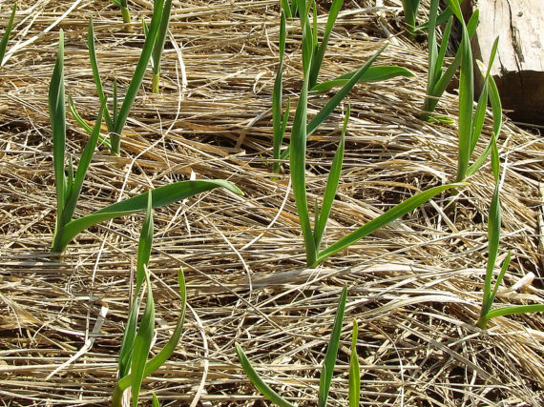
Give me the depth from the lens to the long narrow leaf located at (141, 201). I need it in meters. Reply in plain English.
Around 1.15 m.

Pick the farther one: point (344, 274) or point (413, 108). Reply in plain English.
Probably point (413, 108).

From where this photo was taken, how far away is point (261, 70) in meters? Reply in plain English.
Approximately 1.43 m.

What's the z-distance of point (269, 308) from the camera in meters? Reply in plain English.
Maybe 1.19 m.

